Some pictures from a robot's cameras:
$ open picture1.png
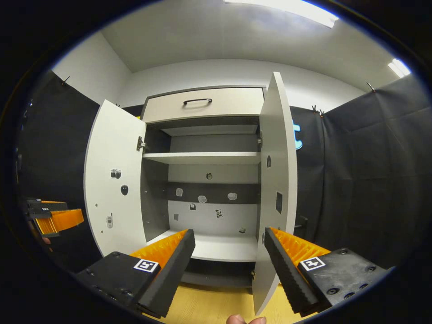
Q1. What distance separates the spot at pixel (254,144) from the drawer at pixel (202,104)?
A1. Roughly 38.5 cm in a straight line.

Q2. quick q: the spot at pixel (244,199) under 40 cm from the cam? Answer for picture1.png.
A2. No.

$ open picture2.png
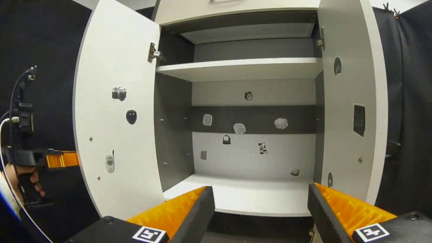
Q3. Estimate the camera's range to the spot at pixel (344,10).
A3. Around 18.7 cm.

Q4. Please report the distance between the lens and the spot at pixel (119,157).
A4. Its depth is about 43.2 cm.

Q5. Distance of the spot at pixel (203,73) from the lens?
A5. About 59.3 cm from the camera.

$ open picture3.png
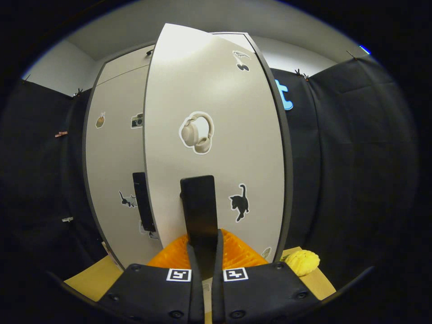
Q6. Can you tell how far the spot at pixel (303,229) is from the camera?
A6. Close to 76.0 cm.

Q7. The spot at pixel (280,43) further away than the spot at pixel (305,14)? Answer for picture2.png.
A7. Yes.

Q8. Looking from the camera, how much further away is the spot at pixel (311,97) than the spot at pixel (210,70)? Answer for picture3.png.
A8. The gap is 63.0 cm.

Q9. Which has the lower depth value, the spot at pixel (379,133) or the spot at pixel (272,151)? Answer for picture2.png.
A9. The spot at pixel (379,133) sits closer.

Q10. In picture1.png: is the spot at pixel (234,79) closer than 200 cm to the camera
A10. Yes.

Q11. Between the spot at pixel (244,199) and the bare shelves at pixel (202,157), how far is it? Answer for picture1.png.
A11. Roughly 38.8 cm.

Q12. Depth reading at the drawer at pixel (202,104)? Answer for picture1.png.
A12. 51.3 cm from the camera.

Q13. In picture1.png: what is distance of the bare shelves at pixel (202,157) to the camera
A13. 53.0 cm.

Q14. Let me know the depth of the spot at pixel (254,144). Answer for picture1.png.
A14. I'd estimate 75.7 cm.

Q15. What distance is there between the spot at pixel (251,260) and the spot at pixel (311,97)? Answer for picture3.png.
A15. Roughly 117.0 cm in a straight line.

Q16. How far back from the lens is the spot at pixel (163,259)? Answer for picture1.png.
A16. Looks like 8.2 cm.

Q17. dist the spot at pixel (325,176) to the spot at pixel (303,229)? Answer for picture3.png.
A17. 42.6 cm

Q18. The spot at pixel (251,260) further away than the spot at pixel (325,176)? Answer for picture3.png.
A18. No.

